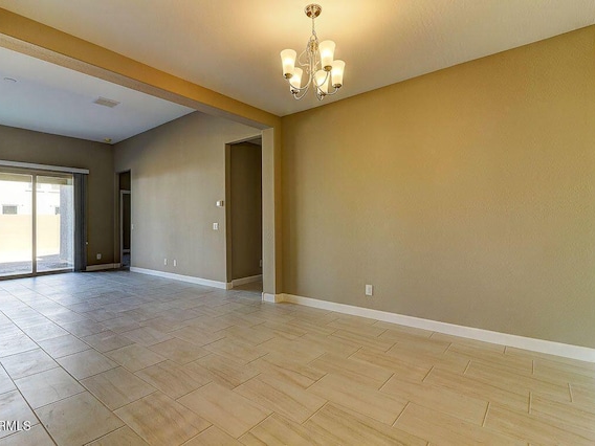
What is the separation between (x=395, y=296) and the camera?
366cm

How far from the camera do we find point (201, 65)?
10.2 feet

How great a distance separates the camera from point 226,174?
5.46m

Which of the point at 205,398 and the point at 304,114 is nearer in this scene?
the point at 205,398

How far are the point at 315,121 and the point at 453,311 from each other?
9.75 ft

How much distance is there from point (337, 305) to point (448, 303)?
1.39 m

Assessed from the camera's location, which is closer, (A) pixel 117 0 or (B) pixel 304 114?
(A) pixel 117 0

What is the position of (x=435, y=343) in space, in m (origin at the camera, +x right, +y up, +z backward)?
(1.37, -1.21, -3.06)

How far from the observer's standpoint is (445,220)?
10.9 feet

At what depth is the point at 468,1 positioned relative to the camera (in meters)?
2.28

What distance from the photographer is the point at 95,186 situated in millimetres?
7781

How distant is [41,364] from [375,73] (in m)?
4.29

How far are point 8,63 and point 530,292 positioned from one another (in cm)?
655

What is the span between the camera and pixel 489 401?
6.87ft

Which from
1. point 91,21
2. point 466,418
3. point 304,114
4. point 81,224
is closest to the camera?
point 466,418

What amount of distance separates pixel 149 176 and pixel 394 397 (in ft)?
22.5

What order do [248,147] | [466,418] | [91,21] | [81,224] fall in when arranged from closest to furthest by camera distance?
[466,418] → [91,21] → [248,147] → [81,224]

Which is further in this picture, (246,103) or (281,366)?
(246,103)

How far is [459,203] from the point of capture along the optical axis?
3242mm

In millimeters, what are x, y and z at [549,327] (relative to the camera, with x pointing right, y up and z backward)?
(2290, -950, -2812)

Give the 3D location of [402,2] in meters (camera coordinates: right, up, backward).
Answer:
(0.78, 1.65, -2.28)

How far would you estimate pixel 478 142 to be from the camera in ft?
10.3

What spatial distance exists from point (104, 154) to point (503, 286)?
9.07 m
